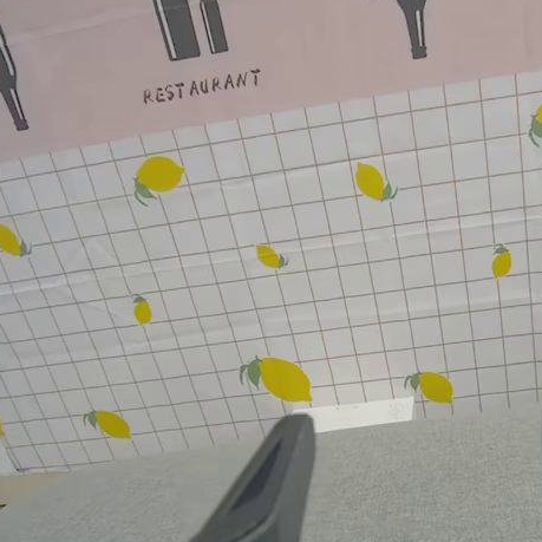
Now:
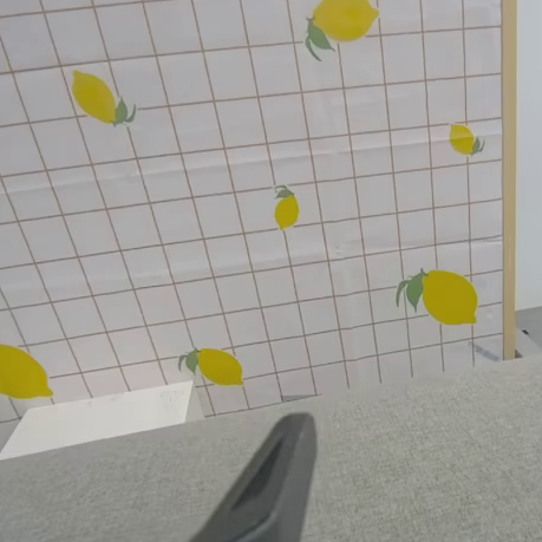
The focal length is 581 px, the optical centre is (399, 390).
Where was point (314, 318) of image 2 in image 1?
[515, 351]
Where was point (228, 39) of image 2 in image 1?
[470, 135]
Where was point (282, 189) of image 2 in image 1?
[500, 247]
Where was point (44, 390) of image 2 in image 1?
[306, 396]
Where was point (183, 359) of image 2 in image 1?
[409, 379]
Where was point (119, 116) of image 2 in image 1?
[386, 194]
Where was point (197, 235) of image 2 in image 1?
[431, 282]
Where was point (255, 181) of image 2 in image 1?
[479, 240]
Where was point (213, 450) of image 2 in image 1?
[489, 426]
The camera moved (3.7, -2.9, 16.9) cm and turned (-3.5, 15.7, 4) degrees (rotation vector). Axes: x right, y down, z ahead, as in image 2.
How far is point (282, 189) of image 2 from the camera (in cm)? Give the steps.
Match in image 1: (500, 247)
Lens distortion: small
Corrected for the turn = (500, 247) rotated by (3.5, -15.7, -4) degrees = (328, 209)
Shift in x = 328 - 282 = 46 px
Pixels from centre = 328 - 399 = -71 px
Depth = (focal length * move right - pixels from centre * move ahead) / shift = (581 * 3.7 - (-71) * 16.9) / 46 = (2149.7 - (-1199.9)) / 46 = 3349.6 / 46 = 72.8 cm
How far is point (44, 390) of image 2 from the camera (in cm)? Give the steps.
Match in image 1: (306, 396)
Lens distortion: small
Corrected for the turn = (306, 396) rotated by (3.5, -15.7, -4) degrees = (130, 372)
Shift in x = 130 - 44 = 86 px
Pixels from centre = 130 - 399 = -269 px
Depth = (focal length * move right - pixels from centre * move ahead) / shift = (581 * 3.7 - (-269) * 16.9) / 86 = (2149.7 - (-4546.1)) / 86 = 6695.8 / 86 = 77.9 cm
